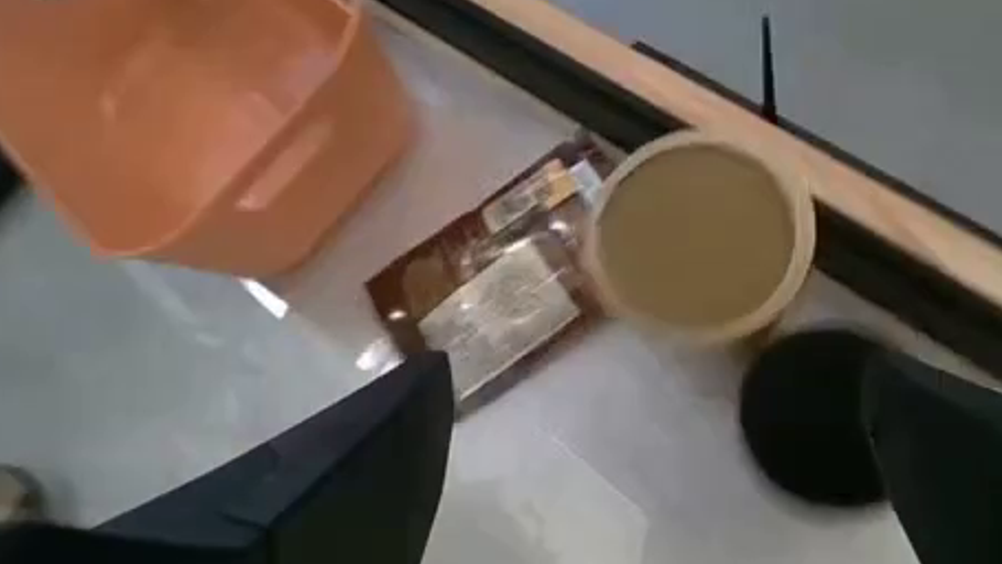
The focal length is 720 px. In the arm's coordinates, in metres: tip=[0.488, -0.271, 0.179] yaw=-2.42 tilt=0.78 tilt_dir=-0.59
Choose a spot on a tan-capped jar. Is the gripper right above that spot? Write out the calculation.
Tan-capped jar: pixel (699, 236)
Where the gripper would land: (741, 478)
Gap right in the picture ~ 0.000 m
Gap up in the picture ~ 0.052 m
Picture right, in the arm's axes = (cos(yaw), sin(yaw)) = (cos(-2.42), sin(-2.42)) = (-0.751, -0.661)
Picture up, in the arm's axes = (-sin(yaw), cos(yaw)) = (0.661, -0.751)
Move = gap right * picture right + gap up * picture up = 0.000 * (-0.751, -0.661) + 0.052 * (0.661, -0.751) = (0.034, -0.039) m
Target = tip + move = (0.488, -0.271) + (0.034, -0.039) = (0.522, -0.310) m
Length of the move = sqrt(0.034**2 + (-0.039)**2) = 0.052 m
Lined up (within 0.02 m)? 0.052 >= 0.02, so no
